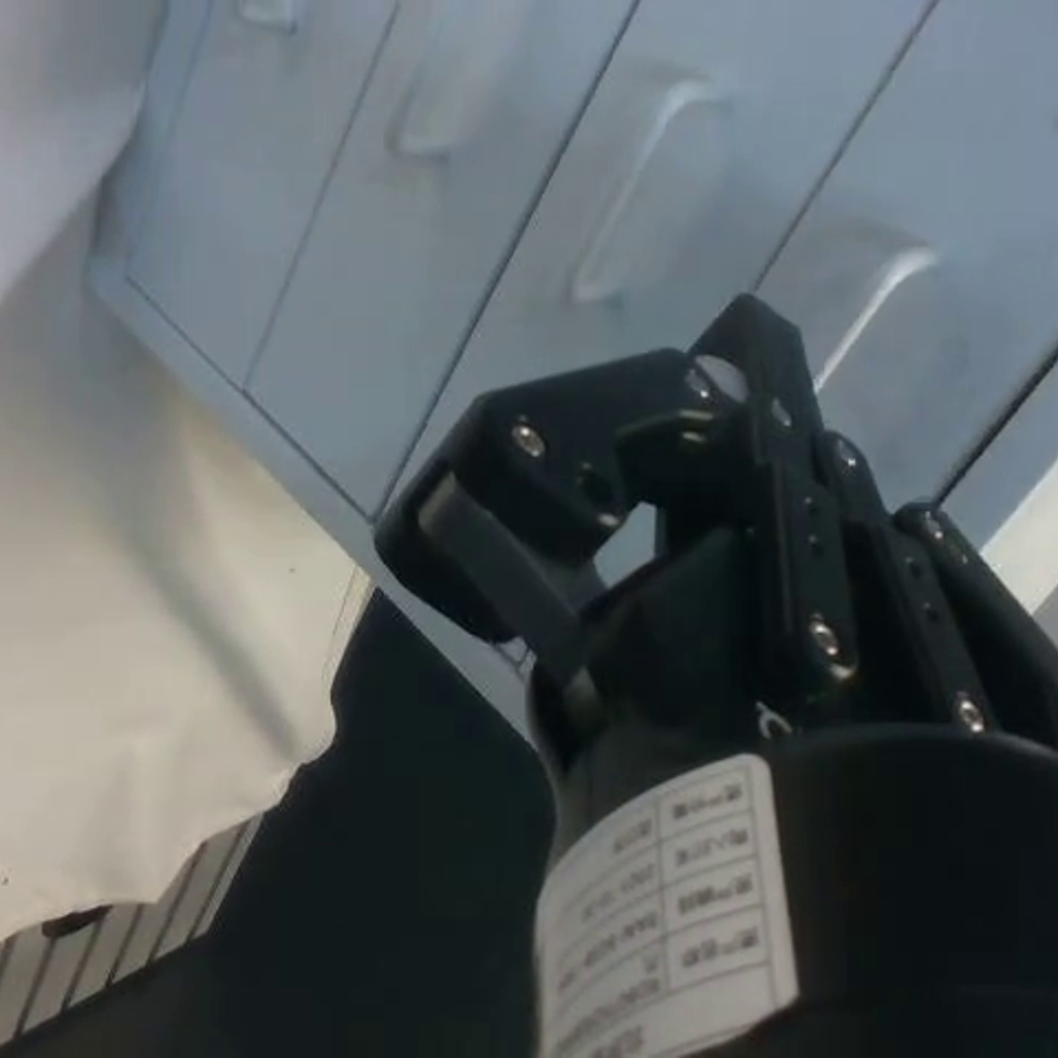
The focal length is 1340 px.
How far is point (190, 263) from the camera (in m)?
0.505
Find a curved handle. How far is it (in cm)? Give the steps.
Location: (635, 241)
Endpoints: (600, 301), (717, 91)
Size in the image = √((717 − 600)² + (301 − 91)²) = 240 px
True size ≈ 6.7 cm
Depth = focal length × true size ÷ size in the image = 1340 × 6.7 ÷ 240 = 37.4 cm
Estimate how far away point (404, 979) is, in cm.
116.5
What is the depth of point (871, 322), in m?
0.351
